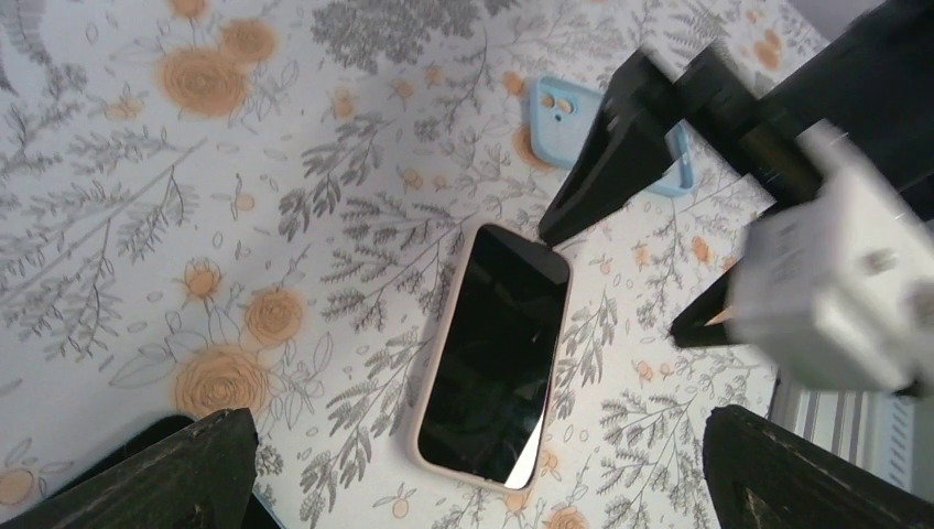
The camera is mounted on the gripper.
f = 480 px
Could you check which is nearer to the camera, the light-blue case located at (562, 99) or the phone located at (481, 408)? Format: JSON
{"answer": "phone"}

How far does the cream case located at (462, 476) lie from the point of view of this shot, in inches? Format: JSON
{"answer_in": 9.9}

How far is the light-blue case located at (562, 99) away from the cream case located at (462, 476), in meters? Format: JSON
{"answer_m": 0.289}

